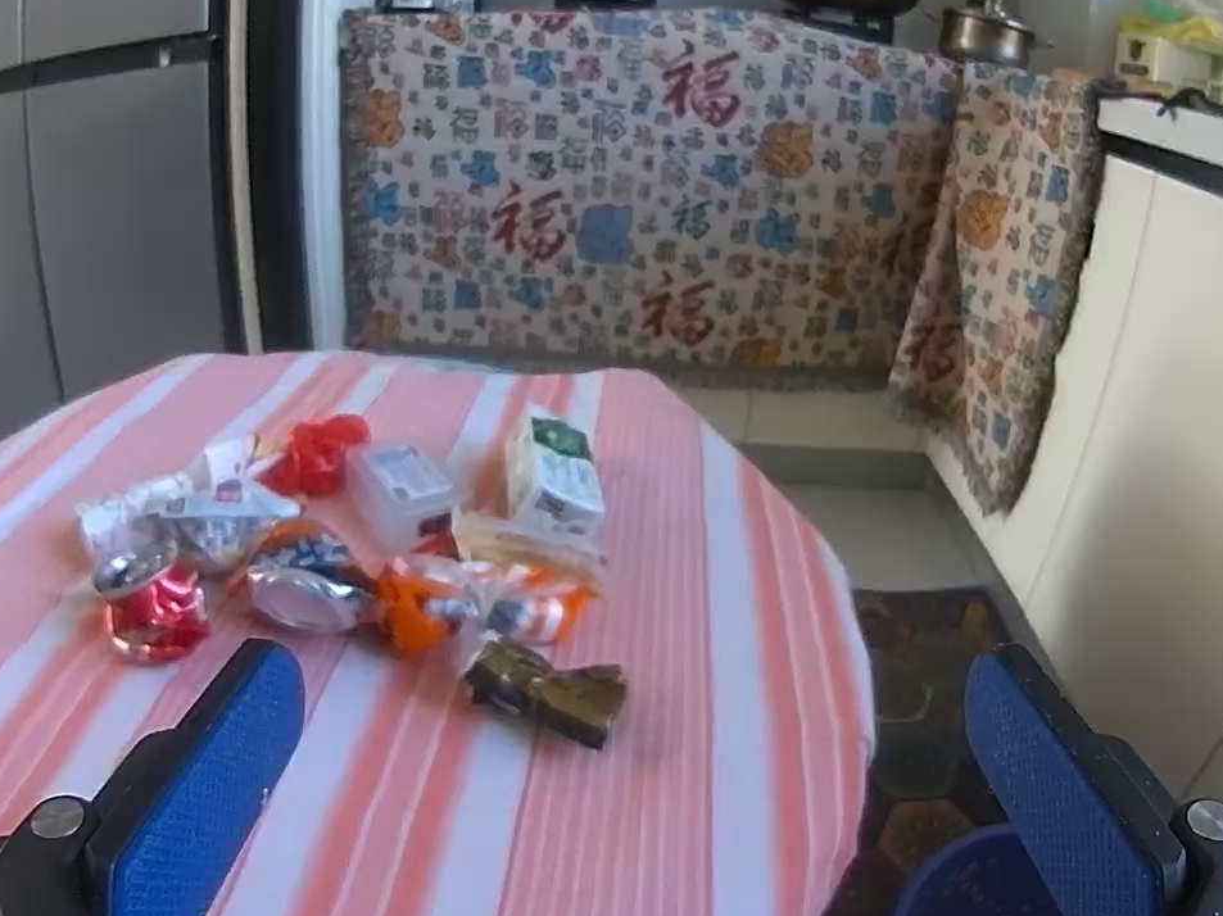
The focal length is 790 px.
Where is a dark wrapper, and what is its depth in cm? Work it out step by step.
Pixel: (546, 684)
Edges: (475, 657), (617, 713)
Apparent size = sqrt((617 - 475)**2 + (713 - 657)**2) = 153 px
Physical size ~ 6.8 cm
Distance = focal length * physical size / apparent size = 790 * 6.8 / 153 = 35.1 cm
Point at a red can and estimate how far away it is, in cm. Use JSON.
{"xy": [157, 601], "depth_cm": 32.2}
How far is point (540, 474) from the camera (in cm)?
45.8
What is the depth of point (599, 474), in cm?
54.3
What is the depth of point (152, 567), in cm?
33.5
